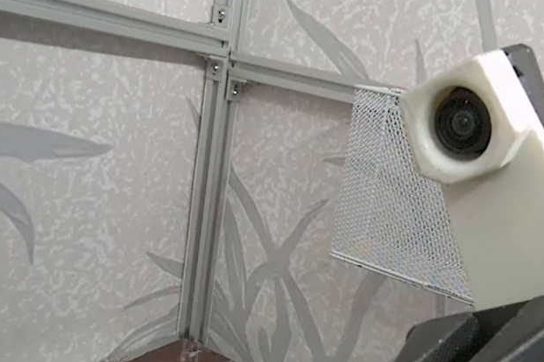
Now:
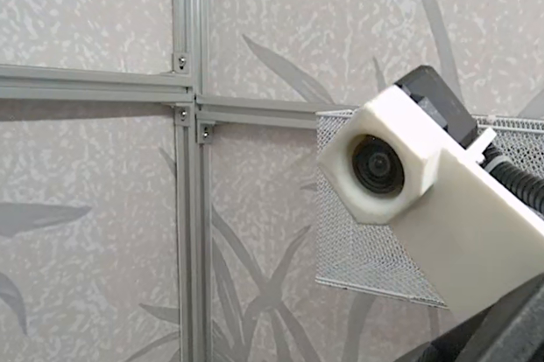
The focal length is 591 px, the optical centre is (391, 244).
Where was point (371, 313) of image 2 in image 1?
[378, 296]
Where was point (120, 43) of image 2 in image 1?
out of view
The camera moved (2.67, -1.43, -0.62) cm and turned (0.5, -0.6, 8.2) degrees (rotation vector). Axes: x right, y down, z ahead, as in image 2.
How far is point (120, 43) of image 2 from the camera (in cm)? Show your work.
In image 1: out of view, so can't triangulate
Depth by eye ≈ 71.5 cm
